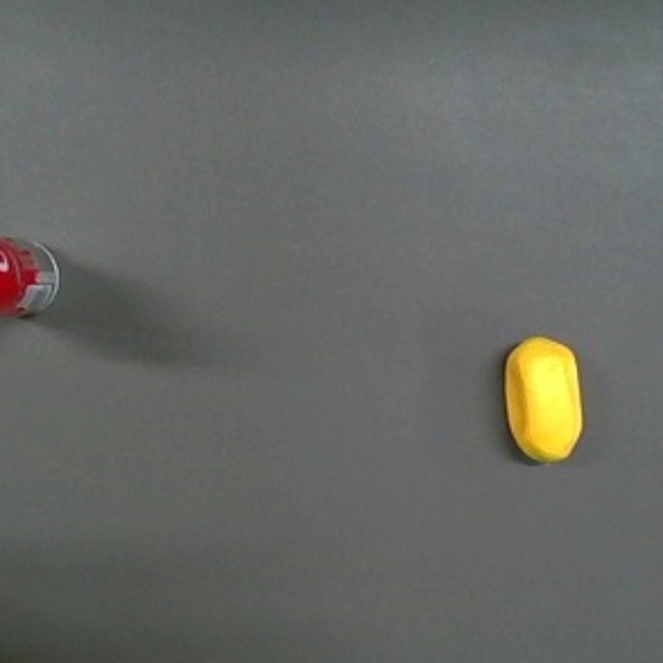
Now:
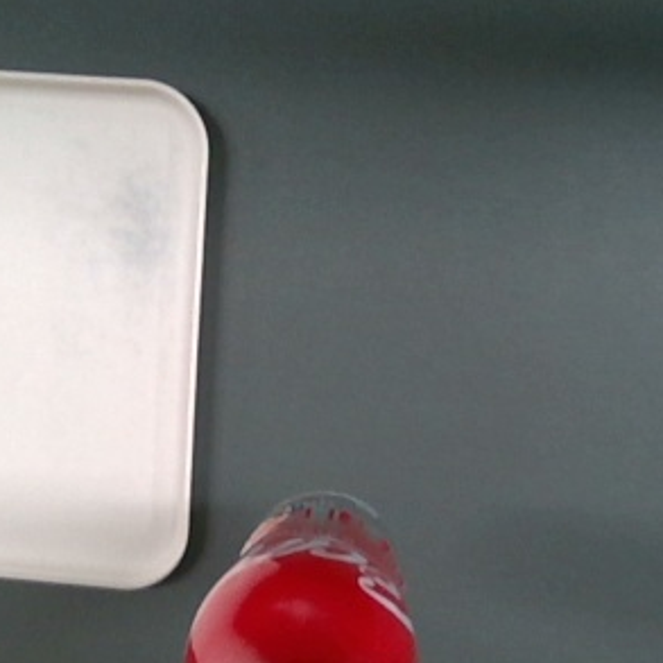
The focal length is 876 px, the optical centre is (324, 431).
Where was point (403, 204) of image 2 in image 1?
[85, 21]
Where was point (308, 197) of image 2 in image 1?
[10, 15]
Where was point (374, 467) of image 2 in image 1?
[68, 237]
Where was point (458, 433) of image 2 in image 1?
[133, 209]
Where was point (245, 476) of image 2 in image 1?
out of view
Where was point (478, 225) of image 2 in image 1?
[144, 38]
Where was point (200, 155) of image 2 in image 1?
out of view
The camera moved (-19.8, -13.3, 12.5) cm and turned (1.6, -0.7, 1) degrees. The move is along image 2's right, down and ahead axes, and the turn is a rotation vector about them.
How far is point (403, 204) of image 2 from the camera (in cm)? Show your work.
In image 1: (85, 21)
Lens distortion: small
Corrected for the turn = (85, 21) rotated by (-1.6, 0.7, -1) degrees = (93, 56)
Shift in x = 93 - 403 = -310 px
Pixels from centre = 93 - 324 = -231 px
Depth = (focal length * move right - pixels from centre * move ahead) / shift = (876 * (-19.8) - (-231) * 12.5) / (-310) = (-17344.8 - (-2887.5)) / (-310) = -14457.3 / (-310) = 46.6 cm
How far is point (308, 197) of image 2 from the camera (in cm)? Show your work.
In image 1: (10, 15)
Lens distortion: small
Corrected for the turn = (10, 15) rotated by (-1.6, 0.7, -1) degrees = (19, 52)
Shift in x = 19 - 308 = -289 px
Pixels from centre = 19 - 324 = -305 px
Depth = (focal length * move right - pixels from centre * move ahead) / shift = (876 * (-19.8) - (-305) * 12.5) / (-289) = (-17344.8 - (-3812.5)) / (-289) = -13532.3 / (-289) = 46.8 cm
